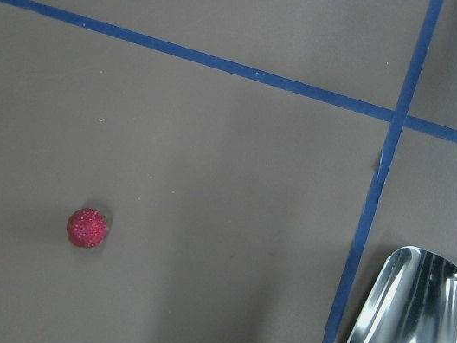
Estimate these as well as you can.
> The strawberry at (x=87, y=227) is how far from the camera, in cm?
31.7
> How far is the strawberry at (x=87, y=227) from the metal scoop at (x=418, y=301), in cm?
26.2
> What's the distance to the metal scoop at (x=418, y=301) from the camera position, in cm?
30.3
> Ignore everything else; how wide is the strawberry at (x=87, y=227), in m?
0.031
